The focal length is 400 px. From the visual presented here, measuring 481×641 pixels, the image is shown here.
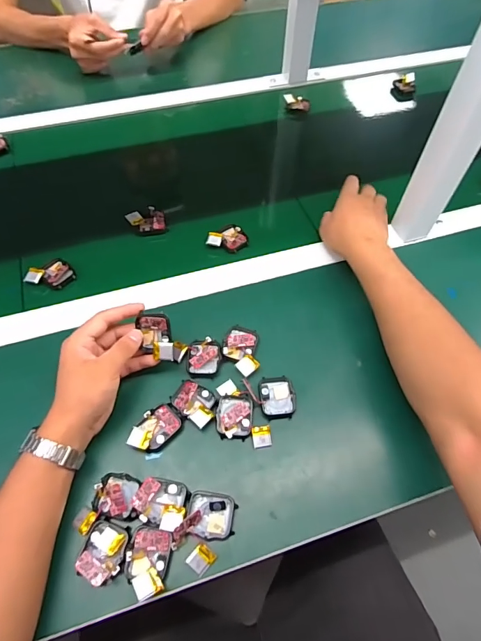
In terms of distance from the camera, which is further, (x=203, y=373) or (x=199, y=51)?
(x=199, y=51)

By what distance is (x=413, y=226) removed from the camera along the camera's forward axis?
54.1cm

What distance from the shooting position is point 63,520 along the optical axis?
0.36 m

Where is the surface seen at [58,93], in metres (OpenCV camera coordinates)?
(-0.353, -0.441, 0.774)

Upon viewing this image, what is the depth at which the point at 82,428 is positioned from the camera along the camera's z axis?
1.217ft

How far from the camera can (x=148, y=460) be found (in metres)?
0.41

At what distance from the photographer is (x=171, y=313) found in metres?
0.50

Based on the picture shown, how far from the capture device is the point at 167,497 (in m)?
0.38

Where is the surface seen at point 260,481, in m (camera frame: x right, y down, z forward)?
(0.020, 0.161, 0.401)

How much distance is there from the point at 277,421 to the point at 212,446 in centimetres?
7.3

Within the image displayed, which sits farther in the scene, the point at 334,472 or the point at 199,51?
the point at 199,51

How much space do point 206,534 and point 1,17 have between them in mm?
1006

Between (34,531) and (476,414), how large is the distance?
1.258 feet

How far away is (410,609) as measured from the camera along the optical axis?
53.6cm

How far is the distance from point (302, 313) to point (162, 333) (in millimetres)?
189

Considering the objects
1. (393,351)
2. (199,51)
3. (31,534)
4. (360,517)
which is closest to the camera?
(31,534)

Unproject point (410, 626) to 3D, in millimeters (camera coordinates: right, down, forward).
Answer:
(222, 399, 520)

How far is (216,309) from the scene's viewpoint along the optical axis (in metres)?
0.51

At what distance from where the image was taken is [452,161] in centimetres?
45.8

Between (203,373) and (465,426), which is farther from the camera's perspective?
(203,373)

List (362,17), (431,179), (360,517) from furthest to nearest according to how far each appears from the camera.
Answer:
(362,17) → (431,179) → (360,517)

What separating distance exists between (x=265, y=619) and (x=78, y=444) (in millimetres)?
411

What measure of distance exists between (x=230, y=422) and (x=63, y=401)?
0.534 feet
